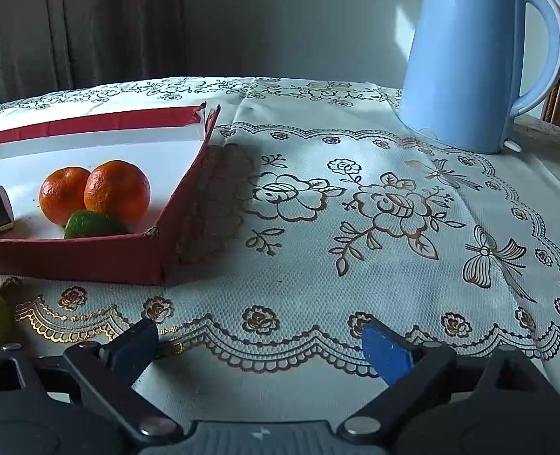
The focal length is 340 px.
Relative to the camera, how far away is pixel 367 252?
21.4 centimetres

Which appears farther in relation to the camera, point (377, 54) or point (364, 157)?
point (377, 54)

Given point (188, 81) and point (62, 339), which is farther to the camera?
point (188, 81)

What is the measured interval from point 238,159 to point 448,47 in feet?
0.906

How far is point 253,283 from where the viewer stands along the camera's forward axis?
18.6 cm

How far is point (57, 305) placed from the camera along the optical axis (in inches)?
6.39

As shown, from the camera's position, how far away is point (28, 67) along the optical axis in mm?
667

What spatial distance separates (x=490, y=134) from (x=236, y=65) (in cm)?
98.4

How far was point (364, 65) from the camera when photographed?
3.058 feet

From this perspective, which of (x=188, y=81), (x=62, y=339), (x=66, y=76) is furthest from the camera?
(x=66, y=76)

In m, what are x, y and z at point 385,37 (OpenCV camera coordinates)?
(0.307, -0.542, 0.858)

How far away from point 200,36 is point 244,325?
1245 millimetres

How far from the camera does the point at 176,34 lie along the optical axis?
114.0cm

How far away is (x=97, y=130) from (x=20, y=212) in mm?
122

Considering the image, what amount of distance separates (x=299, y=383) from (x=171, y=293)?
0.082 meters

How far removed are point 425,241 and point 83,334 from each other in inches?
8.54

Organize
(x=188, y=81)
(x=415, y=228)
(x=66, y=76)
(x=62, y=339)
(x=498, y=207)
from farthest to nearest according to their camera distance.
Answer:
(x=66, y=76)
(x=188, y=81)
(x=498, y=207)
(x=415, y=228)
(x=62, y=339)

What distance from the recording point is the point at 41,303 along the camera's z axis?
0.529 ft

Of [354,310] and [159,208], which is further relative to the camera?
[159,208]

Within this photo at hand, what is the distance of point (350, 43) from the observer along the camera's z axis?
917 millimetres

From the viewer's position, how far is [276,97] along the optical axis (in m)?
0.461

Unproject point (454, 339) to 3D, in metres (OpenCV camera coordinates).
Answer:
(0.092, 0.057, 0.159)

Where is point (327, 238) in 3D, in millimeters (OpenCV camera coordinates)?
(30, 7, 221)
